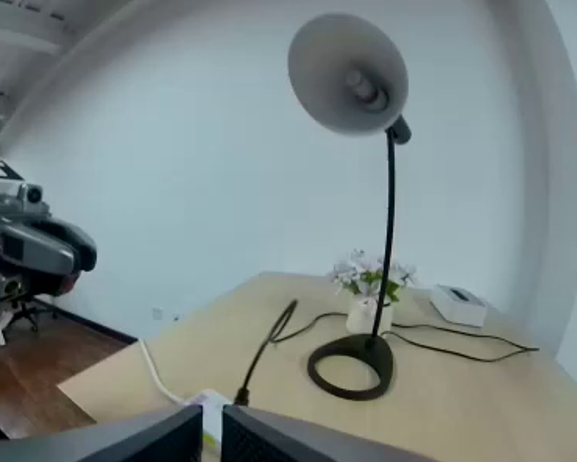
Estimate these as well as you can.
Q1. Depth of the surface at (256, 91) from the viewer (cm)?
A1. Roughly 111.9 cm.

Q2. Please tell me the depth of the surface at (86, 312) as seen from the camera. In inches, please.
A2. Close to 64.1 in.

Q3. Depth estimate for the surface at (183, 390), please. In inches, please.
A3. Its depth is about 10.6 in.

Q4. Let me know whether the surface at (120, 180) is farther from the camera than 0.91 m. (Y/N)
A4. Y

